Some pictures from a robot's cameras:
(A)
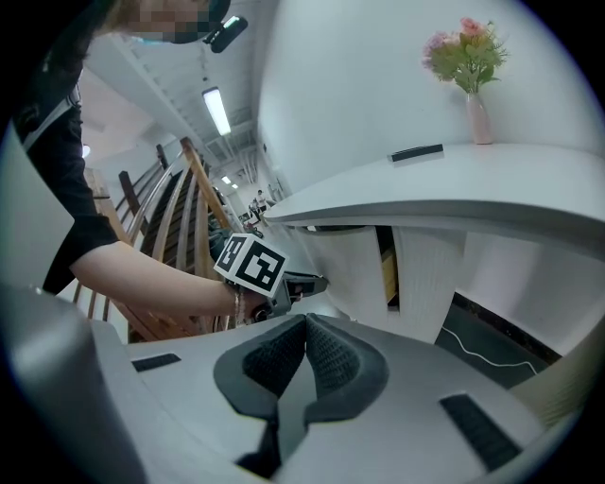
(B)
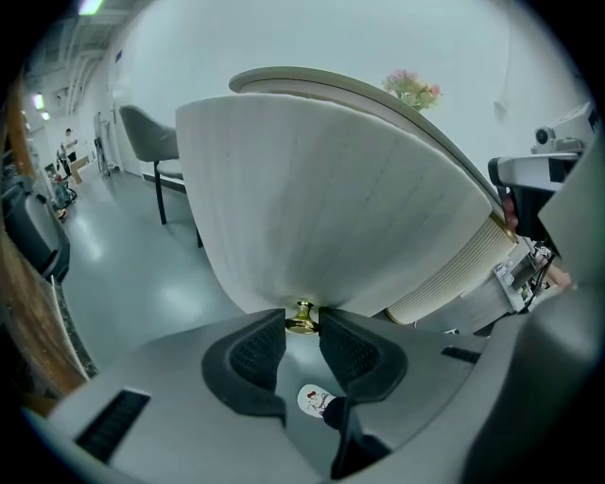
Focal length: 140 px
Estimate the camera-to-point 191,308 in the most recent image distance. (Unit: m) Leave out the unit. 0.564
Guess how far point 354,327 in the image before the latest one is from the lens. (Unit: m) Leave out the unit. 0.086
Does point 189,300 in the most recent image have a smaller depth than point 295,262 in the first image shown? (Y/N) Y
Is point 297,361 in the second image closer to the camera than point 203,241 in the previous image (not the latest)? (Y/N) Y
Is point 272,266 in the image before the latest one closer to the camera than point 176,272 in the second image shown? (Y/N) Y
